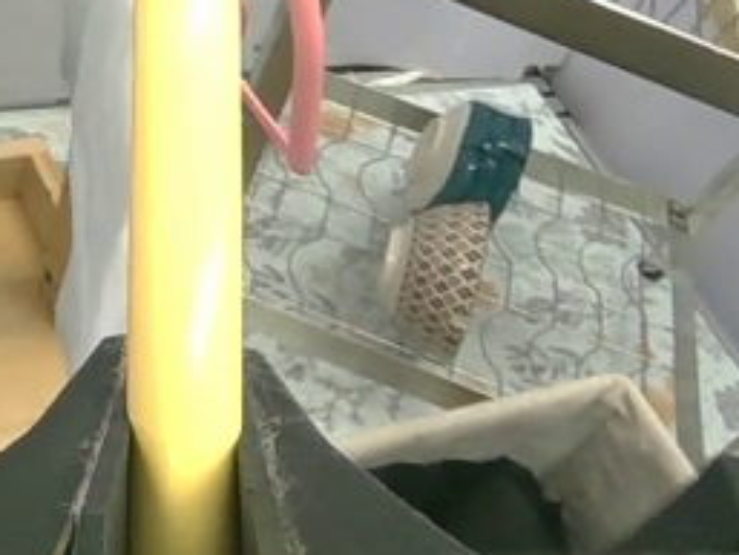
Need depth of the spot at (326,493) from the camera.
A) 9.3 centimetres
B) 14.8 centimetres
A) 9.3 centimetres
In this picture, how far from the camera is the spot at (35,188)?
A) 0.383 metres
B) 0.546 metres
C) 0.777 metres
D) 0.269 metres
C) 0.777 metres
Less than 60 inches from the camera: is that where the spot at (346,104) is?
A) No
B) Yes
B) Yes
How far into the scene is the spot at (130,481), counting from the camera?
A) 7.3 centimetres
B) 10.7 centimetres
B) 10.7 centimetres
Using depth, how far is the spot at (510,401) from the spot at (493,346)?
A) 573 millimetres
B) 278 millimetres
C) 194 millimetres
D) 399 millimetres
B) 278 millimetres
